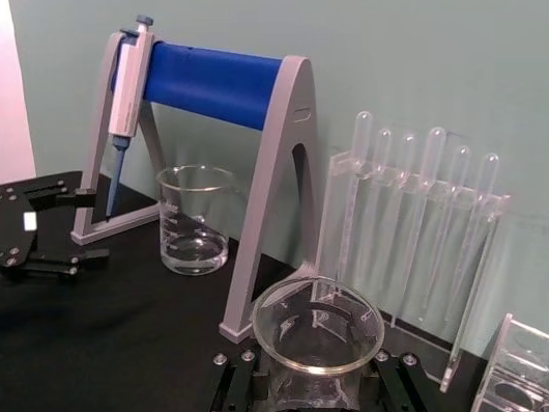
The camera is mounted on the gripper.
farther one between the spot at x=344, y=338 and the spot at x=248, y=314 - the spot at x=248, y=314
the spot at x=428, y=72 depth - 371 mm
the spot at x=458, y=82 camera range - 357 mm
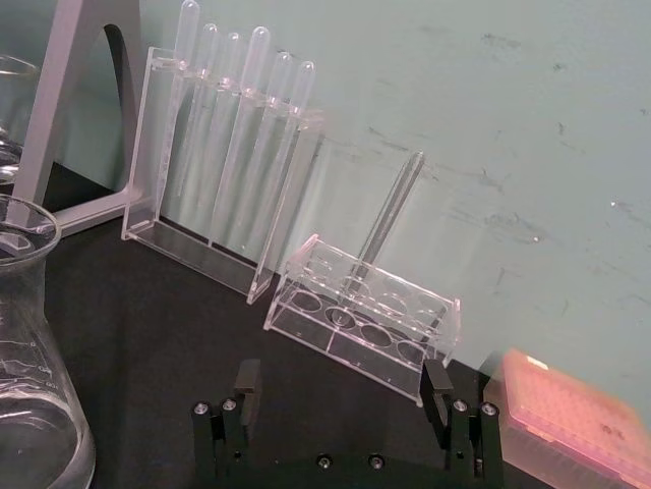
the spot at x=241, y=329 depth - 350 mm
the spot at x=647, y=325 camera range - 352 mm
